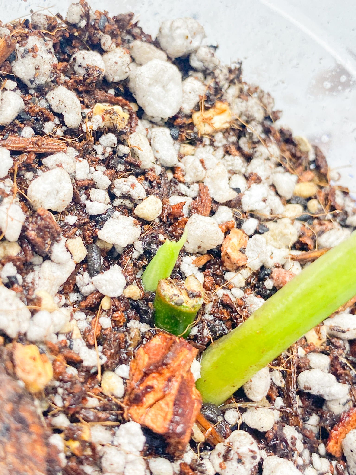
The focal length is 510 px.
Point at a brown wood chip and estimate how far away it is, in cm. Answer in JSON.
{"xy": [308, 255], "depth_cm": 9.5}
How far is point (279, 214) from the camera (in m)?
0.099
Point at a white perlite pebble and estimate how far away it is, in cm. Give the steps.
Pixel: (157, 88)
Edge pixels: (145, 64), (171, 116)
Size in the image = √((171 - 145)² + (116 - 64)²) = 58 px
Physical size ≈ 1.1 cm
Depth = focal length × physical size / size in the image = 510 × 1.1 / 58 = 9.7 cm
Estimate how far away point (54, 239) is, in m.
0.077
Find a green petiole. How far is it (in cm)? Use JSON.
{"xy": [177, 304], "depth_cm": 7.7}
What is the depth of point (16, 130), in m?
0.083
